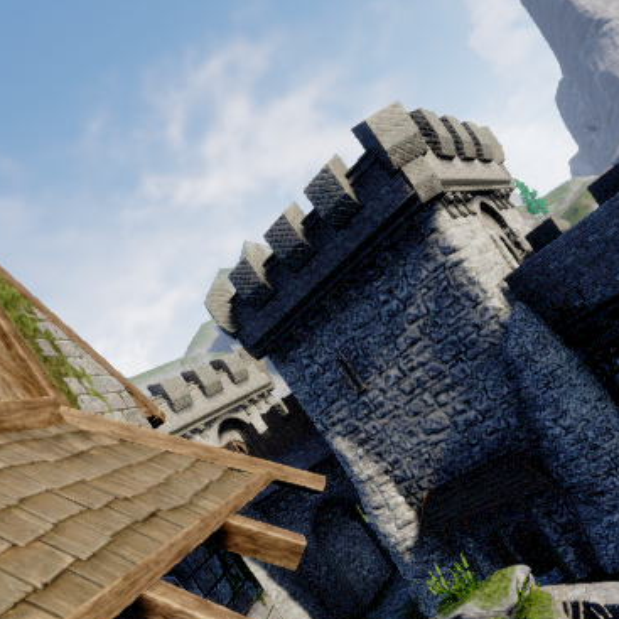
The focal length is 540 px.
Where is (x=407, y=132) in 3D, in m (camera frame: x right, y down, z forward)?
(3.24, -5.52, 17.98)

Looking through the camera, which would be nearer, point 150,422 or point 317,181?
point 150,422

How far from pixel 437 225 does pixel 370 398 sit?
722cm

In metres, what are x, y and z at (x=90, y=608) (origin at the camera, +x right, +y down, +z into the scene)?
(-0.80, 1.10, 1.93)

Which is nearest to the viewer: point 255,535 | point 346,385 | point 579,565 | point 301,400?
point 255,535

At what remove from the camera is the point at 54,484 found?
299cm

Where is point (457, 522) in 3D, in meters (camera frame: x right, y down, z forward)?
(5.62, 7.98, 18.88)

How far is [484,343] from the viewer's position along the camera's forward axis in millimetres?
18101

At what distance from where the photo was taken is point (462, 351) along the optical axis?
18.6 metres

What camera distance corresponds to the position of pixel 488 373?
18.2 metres

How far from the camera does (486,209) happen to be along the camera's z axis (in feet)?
75.6

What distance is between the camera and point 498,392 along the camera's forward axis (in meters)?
18.1

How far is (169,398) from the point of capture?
30.8 metres

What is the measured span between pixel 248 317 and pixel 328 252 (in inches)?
195

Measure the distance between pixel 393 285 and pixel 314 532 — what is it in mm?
16211

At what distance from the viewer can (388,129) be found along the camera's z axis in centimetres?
1798

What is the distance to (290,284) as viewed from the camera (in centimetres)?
2164

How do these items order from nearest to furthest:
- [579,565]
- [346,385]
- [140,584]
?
[140,584], [579,565], [346,385]

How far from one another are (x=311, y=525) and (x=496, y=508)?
1336 cm

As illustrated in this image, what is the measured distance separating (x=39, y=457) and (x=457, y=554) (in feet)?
67.9

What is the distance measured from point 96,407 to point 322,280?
1645cm

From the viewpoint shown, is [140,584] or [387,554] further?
[387,554]

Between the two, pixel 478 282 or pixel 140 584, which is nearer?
pixel 140 584
